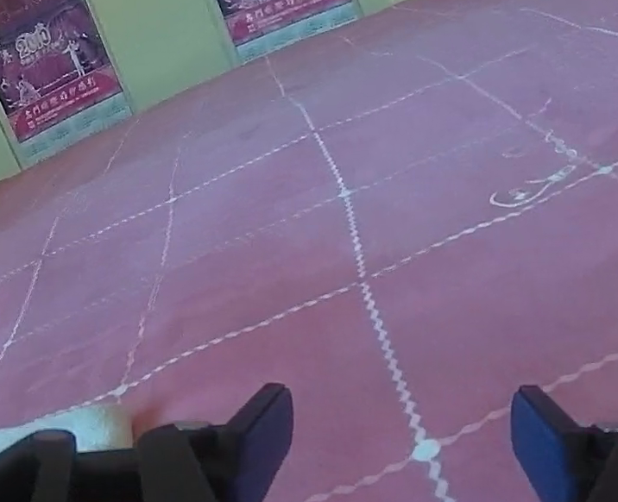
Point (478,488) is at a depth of 0.201 meters.
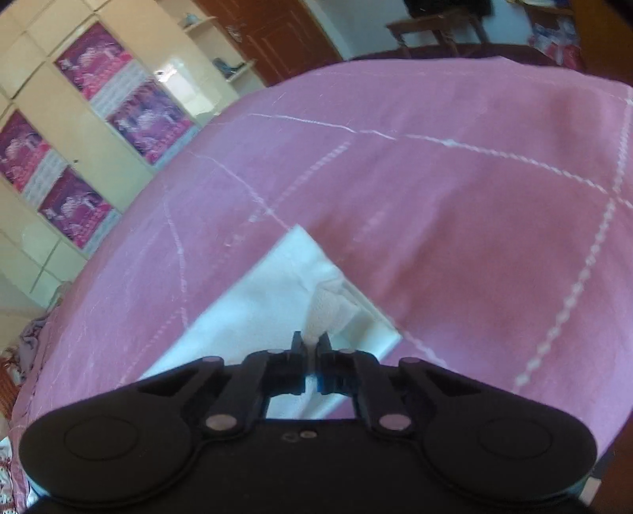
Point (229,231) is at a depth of 0.414 meters.
